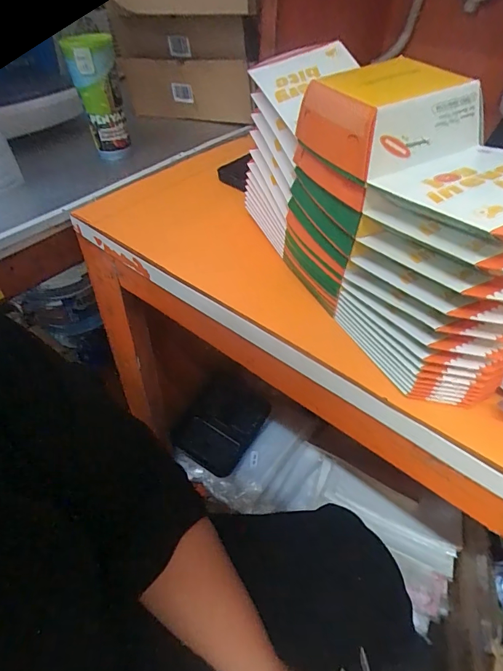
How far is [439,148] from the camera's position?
308 millimetres

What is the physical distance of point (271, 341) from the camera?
40.5 centimetres

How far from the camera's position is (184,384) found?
0.948 metres

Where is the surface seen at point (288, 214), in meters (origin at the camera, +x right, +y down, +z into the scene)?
(0.040, -0.131, 0.445)

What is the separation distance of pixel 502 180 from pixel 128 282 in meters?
0.421

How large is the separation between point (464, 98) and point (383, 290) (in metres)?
0.151

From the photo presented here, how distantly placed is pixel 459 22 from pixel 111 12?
63.2 cm

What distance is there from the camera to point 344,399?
0.376m

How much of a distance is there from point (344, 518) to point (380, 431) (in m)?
0.197

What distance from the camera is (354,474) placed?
91.8cm

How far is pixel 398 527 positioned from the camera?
83.2 centimetres

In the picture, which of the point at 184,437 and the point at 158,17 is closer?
the point at 158,17

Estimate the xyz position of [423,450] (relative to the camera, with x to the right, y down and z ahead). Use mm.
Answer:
(145, 97, 347)

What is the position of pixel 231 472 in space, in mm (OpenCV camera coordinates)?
(-45, 308, 923)

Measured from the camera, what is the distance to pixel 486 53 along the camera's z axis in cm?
83.7

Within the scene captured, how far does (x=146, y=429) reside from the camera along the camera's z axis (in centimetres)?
58.7

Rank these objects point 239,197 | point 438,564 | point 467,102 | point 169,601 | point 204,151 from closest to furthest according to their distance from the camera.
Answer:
point 467,102, point 169,601, point 239,197, point 204,151, point 438,564

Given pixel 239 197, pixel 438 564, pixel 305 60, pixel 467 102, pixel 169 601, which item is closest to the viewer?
pixel 467 102

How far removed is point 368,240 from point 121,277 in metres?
0.331

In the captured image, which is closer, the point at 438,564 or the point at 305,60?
the point at 305,60

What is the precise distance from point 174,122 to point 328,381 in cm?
64.7

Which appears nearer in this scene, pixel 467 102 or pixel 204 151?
pixel 467 102

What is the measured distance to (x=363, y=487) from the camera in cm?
89.6
